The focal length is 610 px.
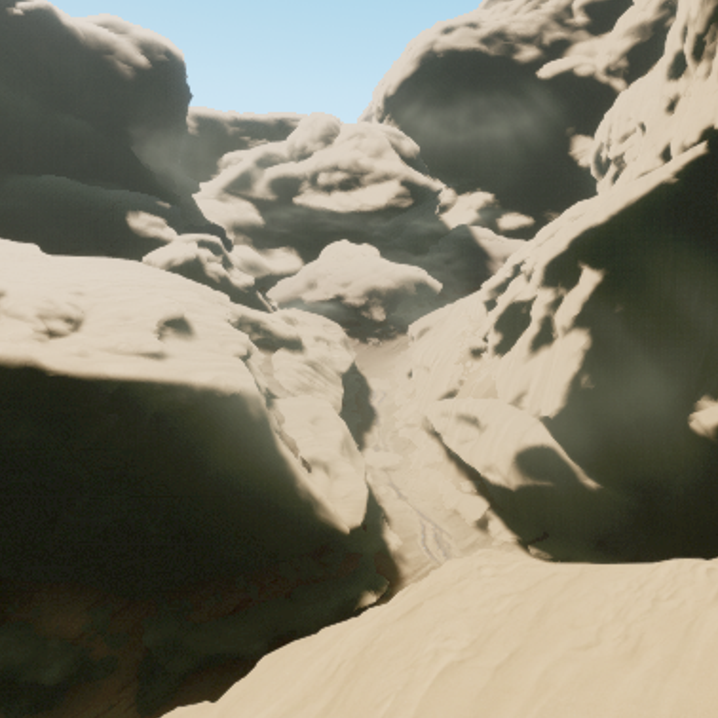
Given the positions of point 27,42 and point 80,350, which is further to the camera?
point 27,42

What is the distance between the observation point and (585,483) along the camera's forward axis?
31336 mm

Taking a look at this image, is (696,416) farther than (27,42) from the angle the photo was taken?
No

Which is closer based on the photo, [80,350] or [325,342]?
[80,350]

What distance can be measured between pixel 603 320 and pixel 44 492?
87.0ft

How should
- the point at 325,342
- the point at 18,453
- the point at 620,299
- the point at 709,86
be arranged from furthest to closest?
the point at 325,342 → the point at 709,86 → the point at 620,299 → the point at 18,453

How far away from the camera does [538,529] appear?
33301 millimetres

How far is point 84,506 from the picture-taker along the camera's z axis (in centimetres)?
2636

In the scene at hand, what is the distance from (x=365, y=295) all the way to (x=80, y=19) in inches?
1986

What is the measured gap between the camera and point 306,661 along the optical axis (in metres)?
12.8

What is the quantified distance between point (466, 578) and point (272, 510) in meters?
15.1

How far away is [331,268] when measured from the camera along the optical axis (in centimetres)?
6965

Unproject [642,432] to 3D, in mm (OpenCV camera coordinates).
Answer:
(14733, 3694, 30253)

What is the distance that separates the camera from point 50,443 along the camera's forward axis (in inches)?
1026

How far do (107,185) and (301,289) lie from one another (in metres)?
22.1

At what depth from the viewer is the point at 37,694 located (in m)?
25.6

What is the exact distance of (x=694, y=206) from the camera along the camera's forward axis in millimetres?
30918

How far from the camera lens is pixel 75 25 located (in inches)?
2722

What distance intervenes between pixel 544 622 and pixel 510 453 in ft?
73.7

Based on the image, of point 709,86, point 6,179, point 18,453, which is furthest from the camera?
point 6,179

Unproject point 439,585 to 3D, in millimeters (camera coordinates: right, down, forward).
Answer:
(1925, 5035, 14163)

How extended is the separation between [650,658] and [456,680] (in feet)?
10.5

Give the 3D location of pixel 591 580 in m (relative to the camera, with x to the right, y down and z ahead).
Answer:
(4.82, 4.47, 12.43)
